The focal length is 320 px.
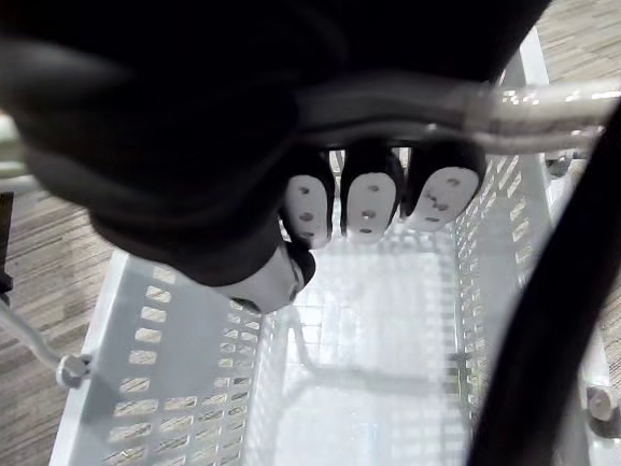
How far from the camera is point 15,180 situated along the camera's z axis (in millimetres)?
80

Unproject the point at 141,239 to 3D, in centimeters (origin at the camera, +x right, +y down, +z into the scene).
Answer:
(-3.6, 0.1, 6.9)

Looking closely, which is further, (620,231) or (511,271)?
(511,271)

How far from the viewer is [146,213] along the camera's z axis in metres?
0.062

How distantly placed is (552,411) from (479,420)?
2.3 centimetres

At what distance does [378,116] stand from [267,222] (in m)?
0.034

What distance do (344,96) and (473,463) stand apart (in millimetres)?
115

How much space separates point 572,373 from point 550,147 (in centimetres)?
5.8

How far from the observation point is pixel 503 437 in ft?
0.296

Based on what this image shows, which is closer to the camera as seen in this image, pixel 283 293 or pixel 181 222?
pixel 181 222

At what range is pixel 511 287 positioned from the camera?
0.588 ft

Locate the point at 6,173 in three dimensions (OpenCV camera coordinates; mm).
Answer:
(-74, -14, 80)

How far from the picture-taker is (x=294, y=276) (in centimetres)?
10.6

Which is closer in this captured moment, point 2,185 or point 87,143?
point 87,143

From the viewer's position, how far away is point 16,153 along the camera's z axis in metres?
0.075

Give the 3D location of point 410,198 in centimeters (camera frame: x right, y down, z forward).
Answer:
(2.9, -1.0, 9.6)

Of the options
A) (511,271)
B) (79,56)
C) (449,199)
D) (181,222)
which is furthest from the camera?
(511,271)

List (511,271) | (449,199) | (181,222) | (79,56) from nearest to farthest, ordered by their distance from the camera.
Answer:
(79,56) < (181,222) < (449,199) < (511,271)

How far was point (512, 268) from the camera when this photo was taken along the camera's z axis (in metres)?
0.179

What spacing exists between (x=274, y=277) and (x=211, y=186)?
4.1 cm

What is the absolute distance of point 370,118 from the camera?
0.073m

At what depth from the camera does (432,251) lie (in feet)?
1.231

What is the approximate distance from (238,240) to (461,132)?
0.056 m
